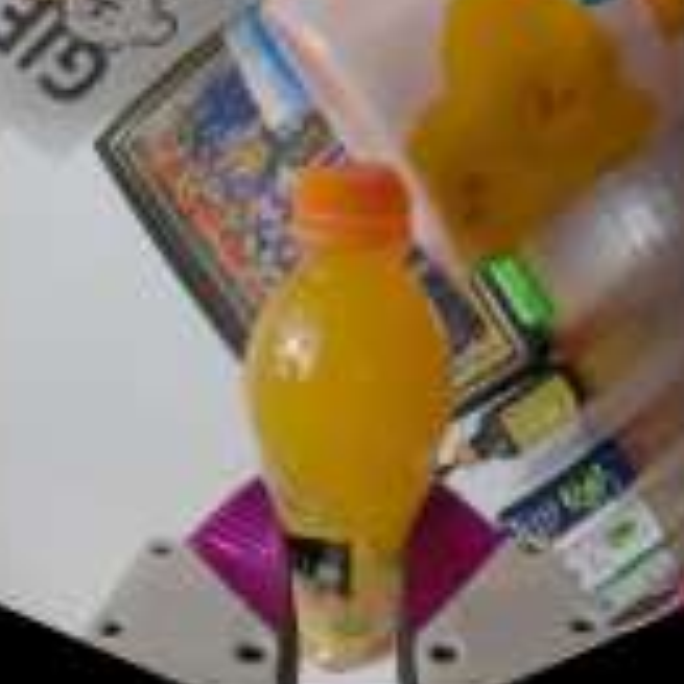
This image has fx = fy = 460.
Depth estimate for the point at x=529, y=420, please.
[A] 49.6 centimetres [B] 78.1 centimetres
A
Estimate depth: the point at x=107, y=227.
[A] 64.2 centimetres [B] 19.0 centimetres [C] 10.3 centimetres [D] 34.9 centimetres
A
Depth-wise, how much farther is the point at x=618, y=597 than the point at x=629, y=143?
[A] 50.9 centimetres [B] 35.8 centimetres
B
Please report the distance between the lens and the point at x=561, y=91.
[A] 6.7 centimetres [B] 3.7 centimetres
A
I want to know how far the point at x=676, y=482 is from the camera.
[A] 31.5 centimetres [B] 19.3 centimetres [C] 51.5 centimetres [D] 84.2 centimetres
A
